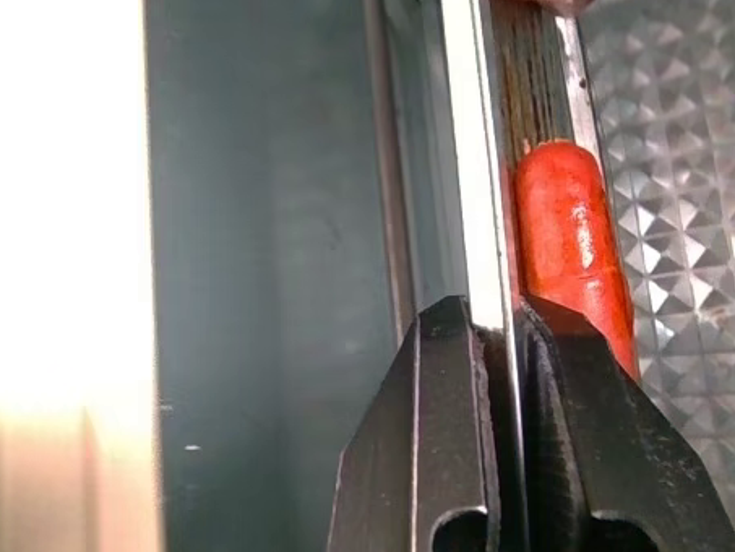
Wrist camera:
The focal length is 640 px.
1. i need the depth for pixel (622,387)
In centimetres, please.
6.8 cm
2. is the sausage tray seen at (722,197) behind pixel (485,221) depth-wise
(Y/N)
Y
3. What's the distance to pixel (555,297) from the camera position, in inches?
3.8 in
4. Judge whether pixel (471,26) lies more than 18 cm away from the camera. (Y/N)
N
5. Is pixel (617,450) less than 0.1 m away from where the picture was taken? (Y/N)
Y
